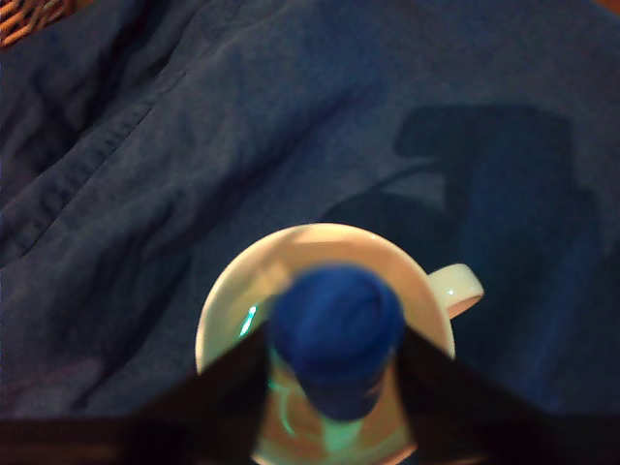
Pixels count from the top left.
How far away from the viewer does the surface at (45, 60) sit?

Roughly 9.3 inches.

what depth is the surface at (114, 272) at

Roughly 7.2 inches from the viewpoint.

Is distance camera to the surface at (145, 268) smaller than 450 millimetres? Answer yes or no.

yes

